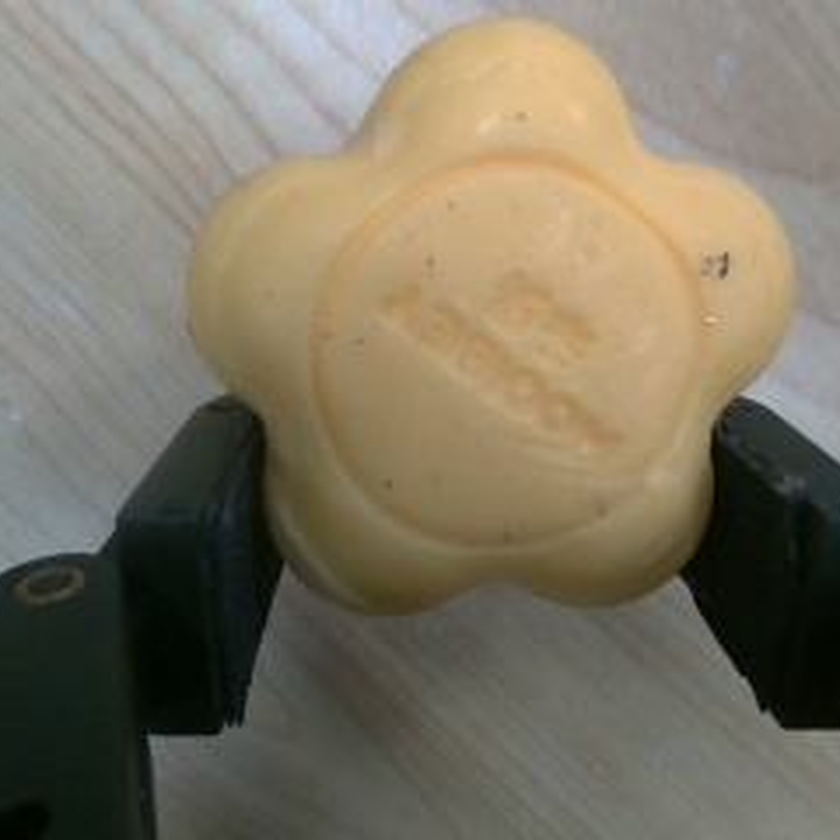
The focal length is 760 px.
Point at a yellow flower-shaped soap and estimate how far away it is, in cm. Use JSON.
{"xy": [491, 288], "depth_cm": 6.5}
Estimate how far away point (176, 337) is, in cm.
11.7
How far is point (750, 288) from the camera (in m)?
0.069
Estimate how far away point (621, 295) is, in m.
0.065
